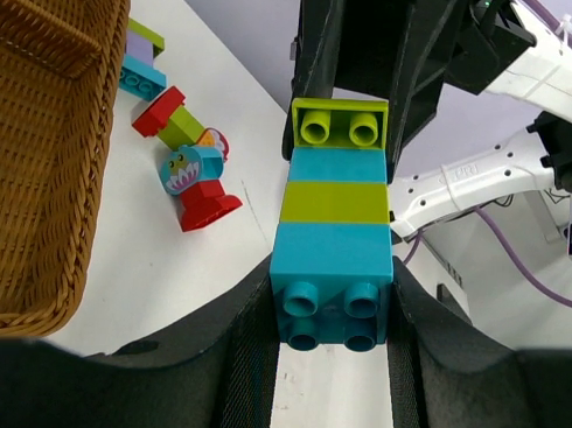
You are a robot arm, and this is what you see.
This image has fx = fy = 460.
Question: What width must the gripper clear to close on the cyan brick located at 335,262, in meters?
Answer: 0.030

Question: I want to know how far the yellow-green brick located at 312,202 is from the wicker tray located at 55,0. Use meters.
Answer: 0.475

Question: Which one is closer up, the cyan brick located at 335,262 or the wicker tray located at 55,0?
Answer: cyan brick

Question: How long is it, the yellow-green brick located at 312,202, in meters?
Answer: 0.030

